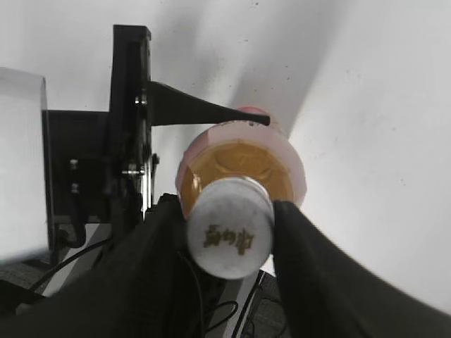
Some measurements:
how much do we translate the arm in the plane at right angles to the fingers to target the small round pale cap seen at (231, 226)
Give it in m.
right: 0.002, up: 0.006
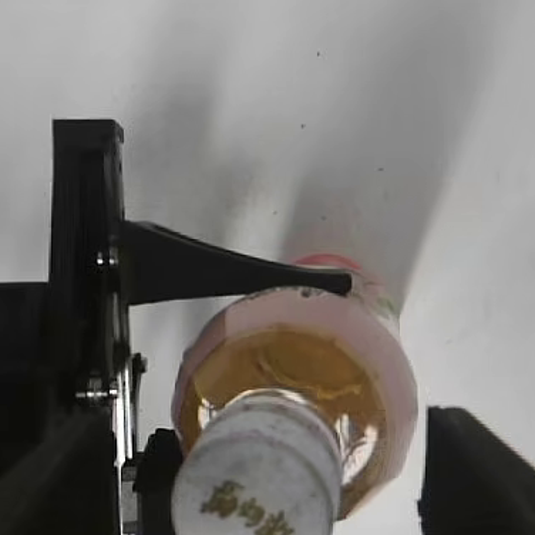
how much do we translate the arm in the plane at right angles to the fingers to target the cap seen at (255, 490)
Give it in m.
left: 0.002, down: 0.002
